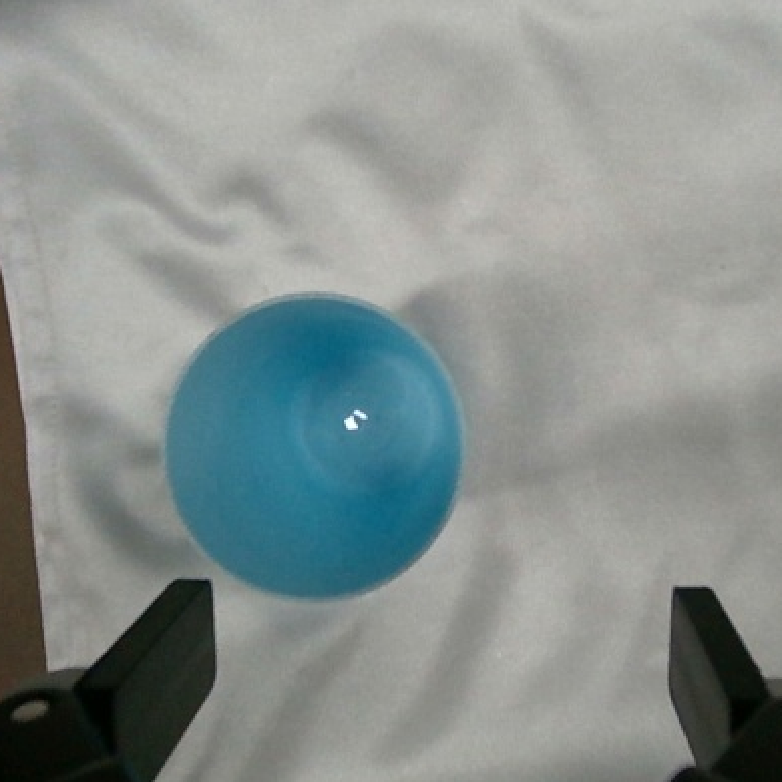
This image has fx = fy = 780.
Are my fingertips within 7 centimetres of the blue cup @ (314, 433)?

No.

